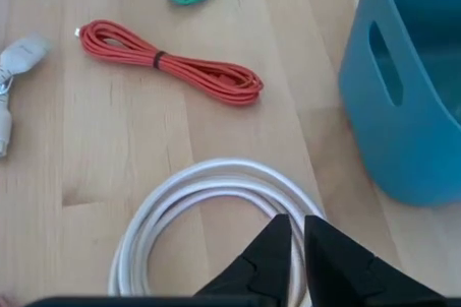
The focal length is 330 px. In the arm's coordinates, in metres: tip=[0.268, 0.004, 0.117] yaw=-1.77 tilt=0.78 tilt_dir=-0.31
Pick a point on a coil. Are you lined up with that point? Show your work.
Coil: pixel (149, 235)
Going straight down, the gripper lands at: (262, 275)
Error right in the picture: about -0.077 m
Error up in the picture: about 0.022 m
Picture right, in the arm's axes = (cos(yaw), sin(yaw)) = (cos(-1.77), sin(-1.77)) = (-0.198, -0.980)
Picture up, in the arm's axes = (-sin(yaw), cos(yaw)) = (0.980, -0.198)
Move = error right * picture right + error up * picture up = -0.077 * (-0.198, -0.980) + 0.022 * (0.980, -0.198) = (0.037, 0.071) m
Target = tip + move = (0.268, 0.004) + (0.037, 0.071) = (0.305, 0.075) m
Length of the move = sqrt(0.037^2 + 0.071^2) = 0.080 m
Lined up (within 0.02 m)? 0.080 >= 0.02, so no
